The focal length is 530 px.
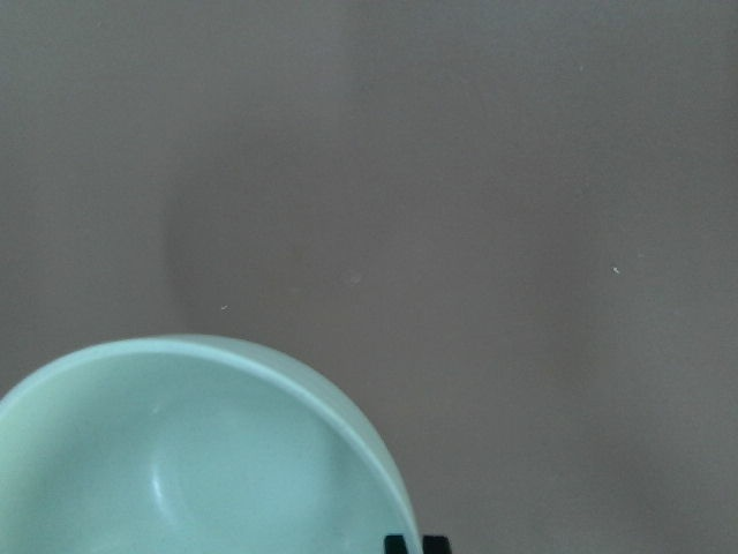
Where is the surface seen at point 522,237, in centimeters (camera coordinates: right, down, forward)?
(7.2, -1.8, 25.3)

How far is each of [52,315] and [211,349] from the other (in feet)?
0.603

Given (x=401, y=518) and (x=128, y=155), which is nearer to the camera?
(x=401, y=518)

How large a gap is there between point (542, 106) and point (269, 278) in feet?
0.529

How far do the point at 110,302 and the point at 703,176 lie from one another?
1.040ft

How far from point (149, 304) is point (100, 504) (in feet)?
0.447

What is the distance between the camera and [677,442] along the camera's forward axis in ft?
0.810

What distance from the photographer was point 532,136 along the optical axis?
0.246 metres

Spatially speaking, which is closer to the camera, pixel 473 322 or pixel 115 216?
pixel 473 322

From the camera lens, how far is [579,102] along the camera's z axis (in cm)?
23.9

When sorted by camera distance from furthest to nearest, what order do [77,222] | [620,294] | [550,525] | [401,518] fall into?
[77,222], [550,525], [620,294], [401,518]

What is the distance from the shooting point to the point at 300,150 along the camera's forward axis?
27.5 centimetres

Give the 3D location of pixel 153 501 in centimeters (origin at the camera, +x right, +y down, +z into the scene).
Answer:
(-8.1, 8.5, 20.0)

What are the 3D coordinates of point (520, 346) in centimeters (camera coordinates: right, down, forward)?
(7.3, 3.5, 25.9)

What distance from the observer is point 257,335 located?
0.295 meters

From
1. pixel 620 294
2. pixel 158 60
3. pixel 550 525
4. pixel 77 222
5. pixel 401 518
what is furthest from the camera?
pixel 77 222

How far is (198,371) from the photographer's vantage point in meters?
0.200

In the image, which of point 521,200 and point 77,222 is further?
point 77,222

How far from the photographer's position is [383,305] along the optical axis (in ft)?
0.900

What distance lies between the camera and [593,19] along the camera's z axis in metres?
0.233

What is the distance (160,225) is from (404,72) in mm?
158

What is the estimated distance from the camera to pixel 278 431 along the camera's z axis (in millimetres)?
203

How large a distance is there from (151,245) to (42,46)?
132 mm
